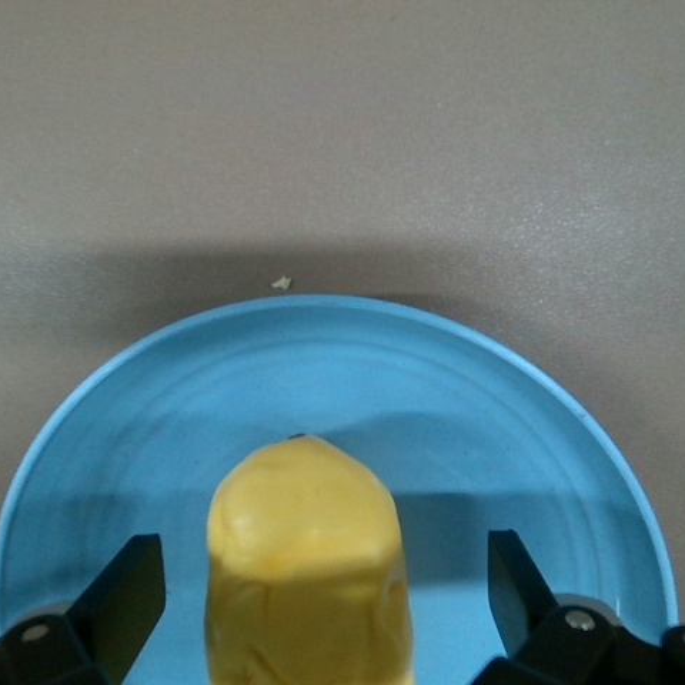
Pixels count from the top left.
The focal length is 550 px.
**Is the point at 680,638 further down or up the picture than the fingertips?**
down

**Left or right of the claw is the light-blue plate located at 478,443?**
right

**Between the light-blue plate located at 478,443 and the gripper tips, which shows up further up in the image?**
the light-blue plate located at 478,443

